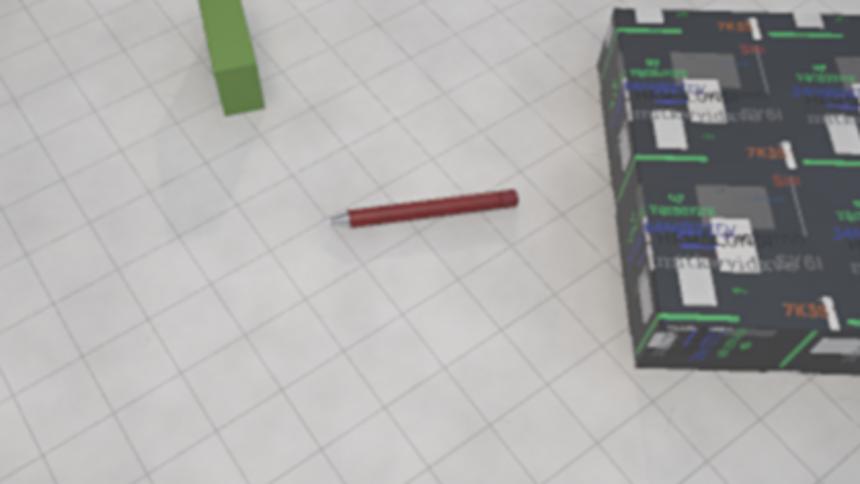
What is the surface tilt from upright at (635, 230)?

About 1°.

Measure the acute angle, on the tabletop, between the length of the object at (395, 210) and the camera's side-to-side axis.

About 10°.

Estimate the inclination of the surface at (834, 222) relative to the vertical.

About 90°.

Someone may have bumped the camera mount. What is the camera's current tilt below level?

About 58°.

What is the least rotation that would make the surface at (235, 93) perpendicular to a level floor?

About 0°.

